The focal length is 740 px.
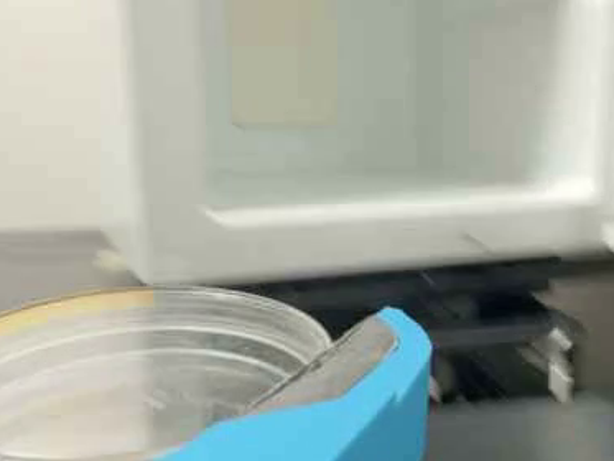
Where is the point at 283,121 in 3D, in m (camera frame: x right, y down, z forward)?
(-0.021, -0.101, 0.692)

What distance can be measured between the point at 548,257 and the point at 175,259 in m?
0.239

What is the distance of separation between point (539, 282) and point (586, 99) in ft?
0.415

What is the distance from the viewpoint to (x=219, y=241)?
41.7 centimetres

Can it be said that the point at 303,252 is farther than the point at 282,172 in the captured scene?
No

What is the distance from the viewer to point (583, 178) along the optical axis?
490 millimetres

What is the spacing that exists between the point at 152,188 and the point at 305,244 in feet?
0.294

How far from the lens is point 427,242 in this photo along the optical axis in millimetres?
445

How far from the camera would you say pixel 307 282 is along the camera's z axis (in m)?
0.444

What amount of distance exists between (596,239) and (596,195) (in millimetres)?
29

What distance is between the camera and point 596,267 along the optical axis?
480 mm

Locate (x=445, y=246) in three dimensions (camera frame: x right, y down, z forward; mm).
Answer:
(84, 9, 448)

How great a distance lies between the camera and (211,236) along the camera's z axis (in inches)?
16.36

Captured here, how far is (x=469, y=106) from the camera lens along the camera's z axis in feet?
2.082

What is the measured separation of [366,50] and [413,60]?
0.049 metres

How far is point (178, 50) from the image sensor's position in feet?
1.298

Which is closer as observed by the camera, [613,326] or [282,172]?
[613,326]

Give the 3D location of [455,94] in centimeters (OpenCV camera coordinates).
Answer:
(13.1, -12.0, 65.5)

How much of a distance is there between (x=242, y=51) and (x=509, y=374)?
0.364 metres

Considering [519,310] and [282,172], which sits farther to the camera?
[282,172]

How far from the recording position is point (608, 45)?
46.4cm
